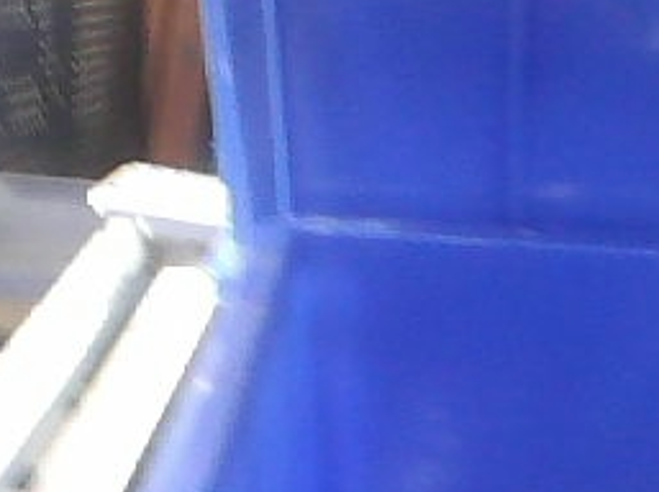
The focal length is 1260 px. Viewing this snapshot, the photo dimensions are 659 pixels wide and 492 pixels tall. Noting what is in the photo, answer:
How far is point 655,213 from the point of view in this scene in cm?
51.8

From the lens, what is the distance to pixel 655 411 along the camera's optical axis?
53.0 centimetres

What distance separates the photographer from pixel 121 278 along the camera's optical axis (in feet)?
2.989

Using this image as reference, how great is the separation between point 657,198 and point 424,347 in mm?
113

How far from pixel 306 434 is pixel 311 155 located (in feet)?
0.386

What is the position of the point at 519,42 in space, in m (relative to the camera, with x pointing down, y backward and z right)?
(-0.079, -0.499, 0.074)

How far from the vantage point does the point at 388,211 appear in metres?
0.535

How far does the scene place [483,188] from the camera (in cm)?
52.5

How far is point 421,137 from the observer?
1.707 feet

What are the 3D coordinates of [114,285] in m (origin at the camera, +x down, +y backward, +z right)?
(0.028, -0.899, -0.153)

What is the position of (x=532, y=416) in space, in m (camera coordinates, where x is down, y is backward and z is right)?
(0.073, -0.538, 0.086)

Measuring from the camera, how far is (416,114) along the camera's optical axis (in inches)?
20.34

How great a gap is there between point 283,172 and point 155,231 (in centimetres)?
40.9

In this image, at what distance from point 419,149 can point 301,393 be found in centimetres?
11.2

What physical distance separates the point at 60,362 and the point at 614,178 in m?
0.417

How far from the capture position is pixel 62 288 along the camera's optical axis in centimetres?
88.7

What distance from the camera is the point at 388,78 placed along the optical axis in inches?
20.18
